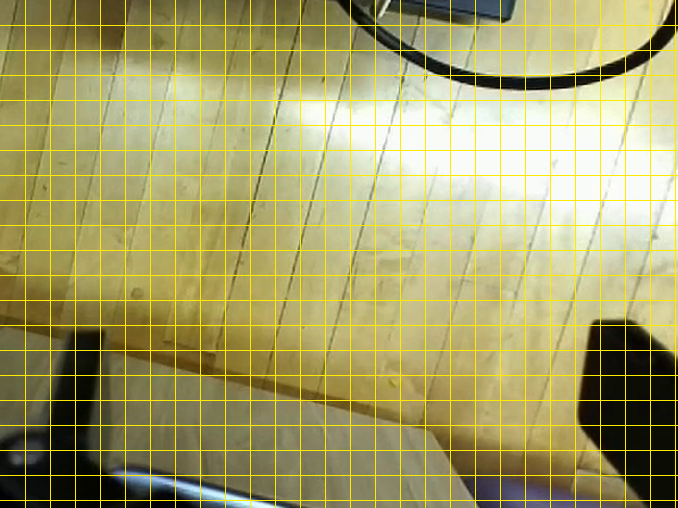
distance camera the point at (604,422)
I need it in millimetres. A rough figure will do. Maybe 164 millimeters.
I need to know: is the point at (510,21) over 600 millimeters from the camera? yes
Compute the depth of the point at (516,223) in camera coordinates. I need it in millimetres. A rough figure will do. About 954 millimeters.
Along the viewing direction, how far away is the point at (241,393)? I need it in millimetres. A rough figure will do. The camera is 832 millimeters from the point at (241,393).
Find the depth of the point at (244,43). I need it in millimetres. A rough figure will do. Roughly 902 millimeters.
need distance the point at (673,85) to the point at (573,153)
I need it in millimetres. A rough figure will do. My estimate is 115 millimeters.
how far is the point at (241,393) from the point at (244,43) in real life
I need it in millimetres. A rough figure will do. Just about 354 millimeters.
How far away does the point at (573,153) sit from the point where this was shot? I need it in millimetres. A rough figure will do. Its depth is about 950 millimeters.
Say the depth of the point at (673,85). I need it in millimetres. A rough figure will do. Around 952 millimeters.
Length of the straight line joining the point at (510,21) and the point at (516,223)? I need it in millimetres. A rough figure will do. I'd say 203 millimeters.
